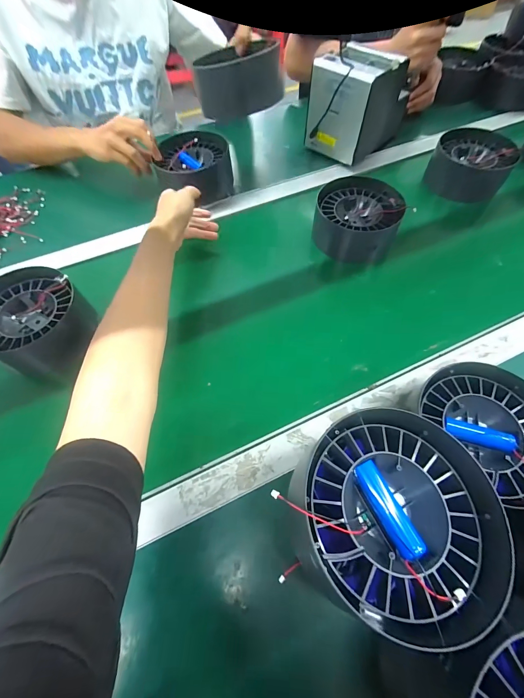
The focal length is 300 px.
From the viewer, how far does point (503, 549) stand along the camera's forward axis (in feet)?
0.657

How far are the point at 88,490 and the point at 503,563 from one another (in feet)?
0.890

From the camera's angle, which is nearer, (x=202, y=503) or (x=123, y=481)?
(x=123, y=481)

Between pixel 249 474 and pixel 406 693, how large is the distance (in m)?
0.217

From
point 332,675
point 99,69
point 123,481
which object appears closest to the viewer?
point 123,481

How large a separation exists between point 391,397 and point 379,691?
270 mm

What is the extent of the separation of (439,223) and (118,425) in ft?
2.359

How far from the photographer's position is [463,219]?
626 millimetres

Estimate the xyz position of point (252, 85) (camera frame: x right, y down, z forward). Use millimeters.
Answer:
(-14, -409, 462)

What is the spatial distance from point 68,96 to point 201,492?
33.27 inches

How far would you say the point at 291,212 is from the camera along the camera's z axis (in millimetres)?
654

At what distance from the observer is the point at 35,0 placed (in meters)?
0.540

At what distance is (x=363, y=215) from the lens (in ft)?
1.669

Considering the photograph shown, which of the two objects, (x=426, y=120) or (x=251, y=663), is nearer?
(x=251, y=663)

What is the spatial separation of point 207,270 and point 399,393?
41.2cm

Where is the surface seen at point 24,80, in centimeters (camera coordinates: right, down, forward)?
(-46.7, -52.8, 58.7)

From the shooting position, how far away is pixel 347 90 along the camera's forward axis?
1.708 feet

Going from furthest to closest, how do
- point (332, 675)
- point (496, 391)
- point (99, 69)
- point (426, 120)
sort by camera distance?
1. point (426, 120)
2. point (99, 69)
3. point (496, 391)
4. point (332, 675)

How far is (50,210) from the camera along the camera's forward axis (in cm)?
57.9

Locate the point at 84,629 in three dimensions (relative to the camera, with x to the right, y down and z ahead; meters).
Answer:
(-0.081, 0.129, 0.137)

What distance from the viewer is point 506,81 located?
0.690 metres

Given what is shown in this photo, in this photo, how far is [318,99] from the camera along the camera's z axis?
1.866ft

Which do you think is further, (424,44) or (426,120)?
(426,120)
